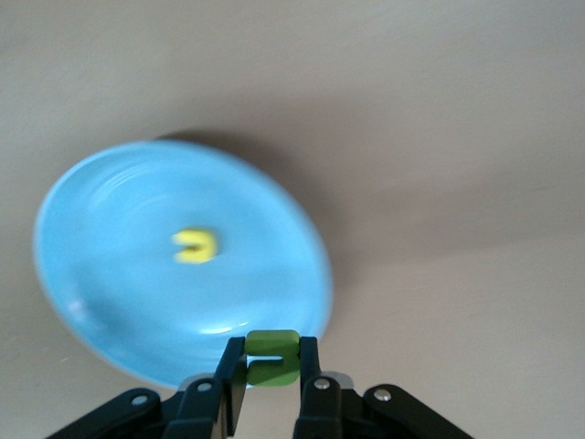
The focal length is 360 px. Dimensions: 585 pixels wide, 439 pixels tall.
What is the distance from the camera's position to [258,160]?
222 mm

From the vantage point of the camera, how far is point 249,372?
0.490ft

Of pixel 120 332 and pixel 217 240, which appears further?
pixel 120 332

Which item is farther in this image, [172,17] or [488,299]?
[488,299]

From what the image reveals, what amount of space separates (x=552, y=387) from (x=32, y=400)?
1.531 feet

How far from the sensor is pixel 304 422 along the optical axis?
0.091m

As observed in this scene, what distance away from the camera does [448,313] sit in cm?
25.9

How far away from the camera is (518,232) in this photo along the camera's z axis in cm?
22.8

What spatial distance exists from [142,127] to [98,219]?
0.236 ft

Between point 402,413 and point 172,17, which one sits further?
point 172,17

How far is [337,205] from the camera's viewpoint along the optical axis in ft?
0.755

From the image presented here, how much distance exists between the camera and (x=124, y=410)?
0.103m

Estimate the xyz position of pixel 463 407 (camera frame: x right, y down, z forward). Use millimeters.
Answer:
(143, 156, 298)

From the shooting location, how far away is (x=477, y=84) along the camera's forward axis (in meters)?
0.194

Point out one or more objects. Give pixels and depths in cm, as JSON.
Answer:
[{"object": "blue plate", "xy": [110, 274], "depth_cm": 25.9}, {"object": "yellow letter", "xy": [195, 246], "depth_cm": 24.3}, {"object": "green letter", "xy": [274, 344], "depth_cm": 14.8}]

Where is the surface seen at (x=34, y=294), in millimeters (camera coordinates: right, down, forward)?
(-212, 57, 285)

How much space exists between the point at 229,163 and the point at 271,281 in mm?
90

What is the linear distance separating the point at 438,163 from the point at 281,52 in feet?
0.368
